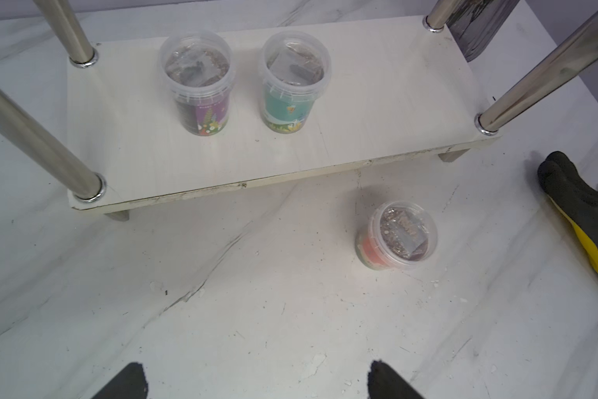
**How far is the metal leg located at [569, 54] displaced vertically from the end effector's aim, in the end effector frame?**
Up 112 mm.

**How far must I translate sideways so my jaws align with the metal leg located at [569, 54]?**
Right 279 mm.

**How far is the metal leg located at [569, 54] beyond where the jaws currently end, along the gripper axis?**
216 mm.

